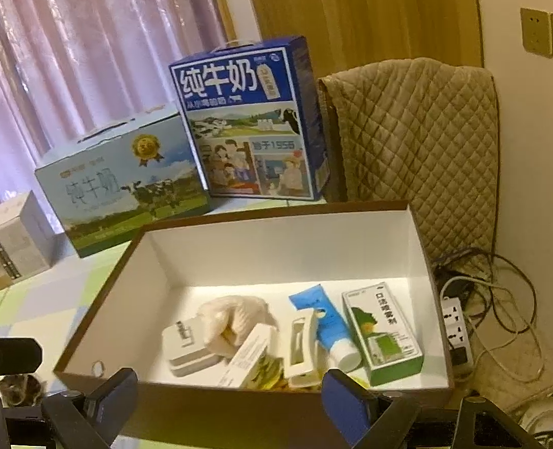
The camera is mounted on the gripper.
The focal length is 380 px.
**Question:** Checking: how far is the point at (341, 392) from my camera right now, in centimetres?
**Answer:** Somewhere near 10.7 centimetres.

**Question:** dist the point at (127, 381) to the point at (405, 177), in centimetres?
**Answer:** Looks like 76.1 centimetres.

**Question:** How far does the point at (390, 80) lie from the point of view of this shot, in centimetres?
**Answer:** Its depth is about 70.3 centimetres.

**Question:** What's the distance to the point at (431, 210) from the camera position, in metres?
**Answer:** 0.832 metres or so.

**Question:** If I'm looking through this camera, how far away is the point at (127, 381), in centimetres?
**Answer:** 10.8 centimetres, roughly.

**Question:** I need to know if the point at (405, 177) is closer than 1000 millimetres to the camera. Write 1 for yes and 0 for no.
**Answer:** 1

